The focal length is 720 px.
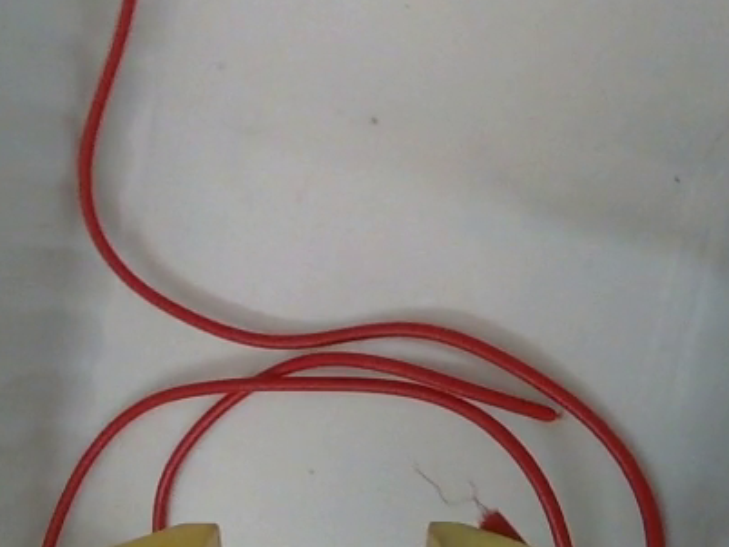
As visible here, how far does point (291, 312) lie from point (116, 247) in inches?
1.83

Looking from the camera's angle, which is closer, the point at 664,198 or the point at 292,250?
the point at 664,198

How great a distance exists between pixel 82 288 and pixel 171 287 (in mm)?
22

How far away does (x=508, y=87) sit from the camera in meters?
0.147

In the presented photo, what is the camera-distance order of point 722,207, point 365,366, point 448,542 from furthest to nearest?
1. point 365,366
2. point 722,207
3. point 448,542

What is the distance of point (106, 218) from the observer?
0.167 m

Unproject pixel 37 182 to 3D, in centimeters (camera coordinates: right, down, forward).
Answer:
(-7.2, -2.0, 15.2)

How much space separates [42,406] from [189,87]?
0.276ft

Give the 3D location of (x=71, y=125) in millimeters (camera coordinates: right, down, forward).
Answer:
(-66, -33, 158)

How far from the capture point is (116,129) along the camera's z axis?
0.164m

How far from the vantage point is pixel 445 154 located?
0.494ft

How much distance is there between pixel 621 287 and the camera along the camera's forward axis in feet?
0.464

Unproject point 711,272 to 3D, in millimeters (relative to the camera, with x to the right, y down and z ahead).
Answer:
(64, 0, 135)

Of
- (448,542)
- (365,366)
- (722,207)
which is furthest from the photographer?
(365,366)

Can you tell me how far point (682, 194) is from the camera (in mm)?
138

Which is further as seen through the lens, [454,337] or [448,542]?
[454,337]

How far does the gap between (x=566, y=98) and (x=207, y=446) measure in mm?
110

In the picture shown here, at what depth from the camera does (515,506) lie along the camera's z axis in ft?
0.485

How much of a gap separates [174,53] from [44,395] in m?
0.087

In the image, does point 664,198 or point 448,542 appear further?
point 664,198

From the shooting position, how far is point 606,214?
0.466 feet

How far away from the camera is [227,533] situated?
166 mm

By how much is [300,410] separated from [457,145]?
0.221ft
